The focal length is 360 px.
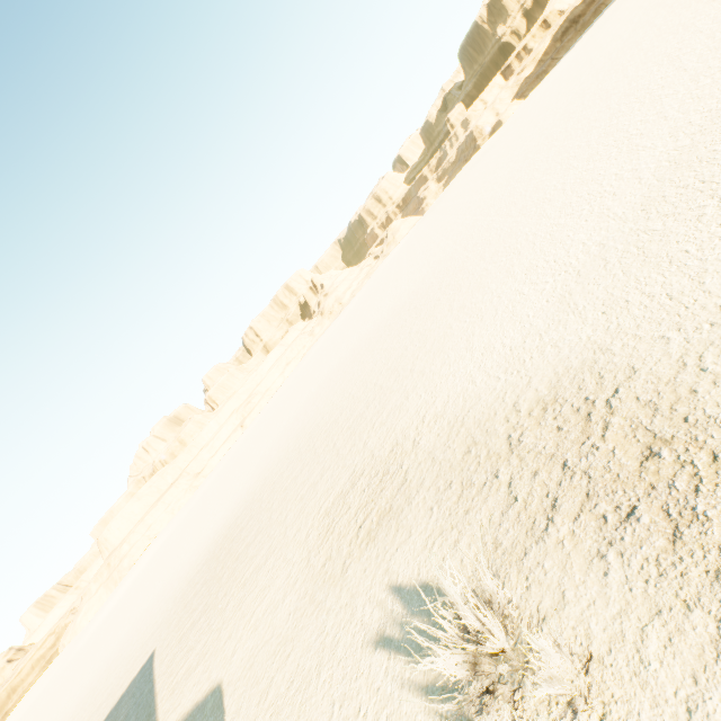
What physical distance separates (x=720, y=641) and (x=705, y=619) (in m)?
0.18

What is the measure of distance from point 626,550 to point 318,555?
27.7 feet

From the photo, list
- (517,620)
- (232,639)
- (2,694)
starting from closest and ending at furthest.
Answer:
(517,620), (232,639), (2,694)

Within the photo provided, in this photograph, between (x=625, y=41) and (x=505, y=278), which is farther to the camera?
(x=625, y=41)

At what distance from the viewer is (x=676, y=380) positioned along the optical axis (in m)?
5.14

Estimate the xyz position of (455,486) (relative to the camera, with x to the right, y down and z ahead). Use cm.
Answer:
(200, 264, 756)

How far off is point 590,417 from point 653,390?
951 millimetres

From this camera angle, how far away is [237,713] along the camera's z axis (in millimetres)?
8398

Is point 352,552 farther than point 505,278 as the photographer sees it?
No

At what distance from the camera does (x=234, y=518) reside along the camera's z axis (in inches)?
965

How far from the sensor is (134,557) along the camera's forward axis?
67750 mm

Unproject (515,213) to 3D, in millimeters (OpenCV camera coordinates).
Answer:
(8191, -7774, 19062)

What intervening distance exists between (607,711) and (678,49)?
77.2 ft

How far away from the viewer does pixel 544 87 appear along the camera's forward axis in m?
58.7

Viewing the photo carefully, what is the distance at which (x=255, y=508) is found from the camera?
21.6 m

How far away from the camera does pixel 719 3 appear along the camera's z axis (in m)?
15.2

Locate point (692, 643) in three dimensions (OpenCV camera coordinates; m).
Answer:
(3.00, 2.56, 3.26)

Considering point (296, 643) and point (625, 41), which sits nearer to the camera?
point (296, 643)

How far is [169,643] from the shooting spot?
1683cm

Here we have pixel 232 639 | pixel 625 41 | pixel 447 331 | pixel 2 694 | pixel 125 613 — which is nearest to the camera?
pixel 232 639

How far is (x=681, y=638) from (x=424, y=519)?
467cm

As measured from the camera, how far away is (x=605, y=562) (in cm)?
428

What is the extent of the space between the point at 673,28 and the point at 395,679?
29941 mm
